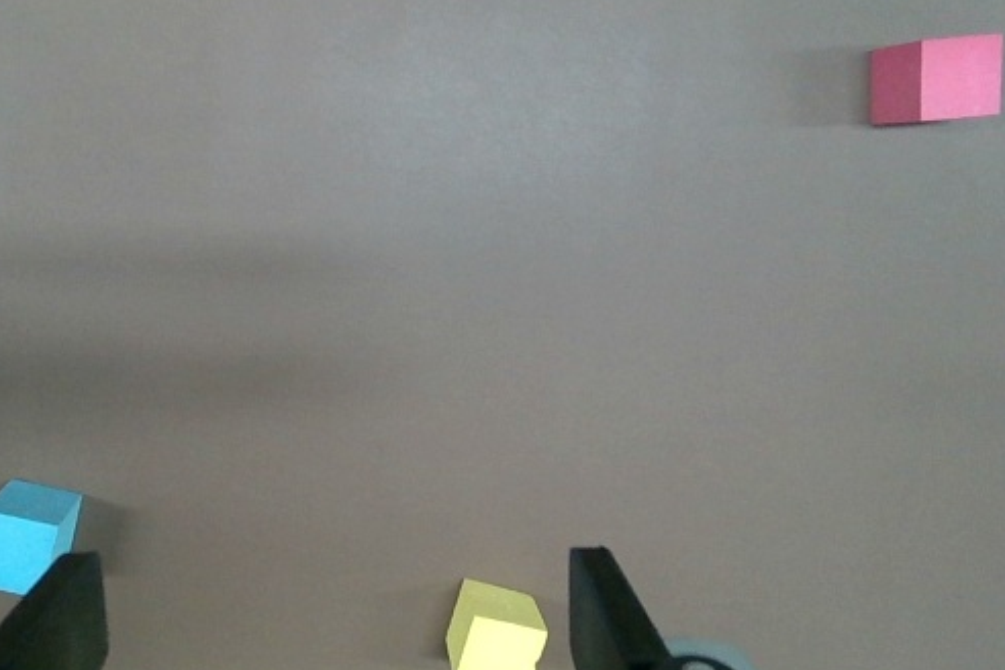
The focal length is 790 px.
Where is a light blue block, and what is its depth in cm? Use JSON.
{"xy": [29, 517], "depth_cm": 59.7}
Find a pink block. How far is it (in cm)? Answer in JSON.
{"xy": [942, 78], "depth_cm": 57.8}
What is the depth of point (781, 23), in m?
0.625
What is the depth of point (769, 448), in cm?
67.4
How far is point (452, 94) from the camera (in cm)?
62.2
